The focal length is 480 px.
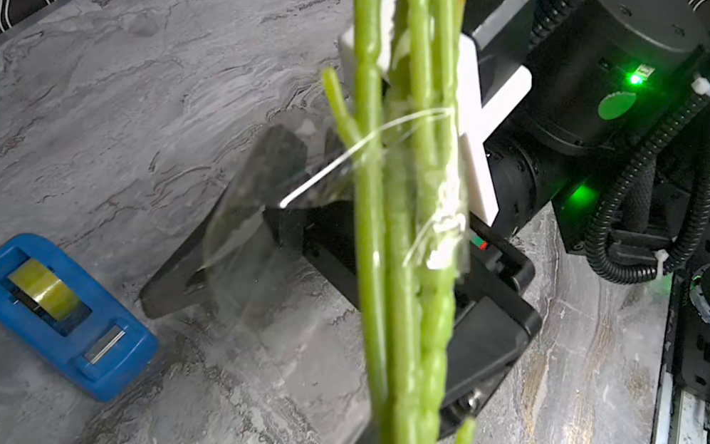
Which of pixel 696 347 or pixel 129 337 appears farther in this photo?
pixel 696 347

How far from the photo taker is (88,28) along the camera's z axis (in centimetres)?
53.9

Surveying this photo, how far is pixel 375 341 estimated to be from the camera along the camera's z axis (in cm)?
7.6

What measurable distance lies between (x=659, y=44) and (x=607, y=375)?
0.310 meters

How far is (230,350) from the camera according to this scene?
379 mm

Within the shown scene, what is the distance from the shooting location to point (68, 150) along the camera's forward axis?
0.459m

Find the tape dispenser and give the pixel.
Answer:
(63, 313)

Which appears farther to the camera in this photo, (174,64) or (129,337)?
(174,64)

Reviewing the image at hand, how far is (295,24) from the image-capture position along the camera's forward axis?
57.0 cm

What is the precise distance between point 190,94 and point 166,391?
0.897 feet

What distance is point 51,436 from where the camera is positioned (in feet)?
1.130

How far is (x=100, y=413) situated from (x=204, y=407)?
0.219 feet

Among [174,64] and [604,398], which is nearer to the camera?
[604,398]

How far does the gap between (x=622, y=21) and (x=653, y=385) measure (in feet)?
1.121

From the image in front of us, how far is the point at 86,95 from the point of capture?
49.1cm

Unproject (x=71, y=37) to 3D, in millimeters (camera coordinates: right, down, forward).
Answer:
(-282, -175, 528)

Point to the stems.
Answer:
[409,266]

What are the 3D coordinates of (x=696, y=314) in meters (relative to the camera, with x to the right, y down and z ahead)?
(0.320, 0.081, 0.408)

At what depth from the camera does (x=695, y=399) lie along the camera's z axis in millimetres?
379
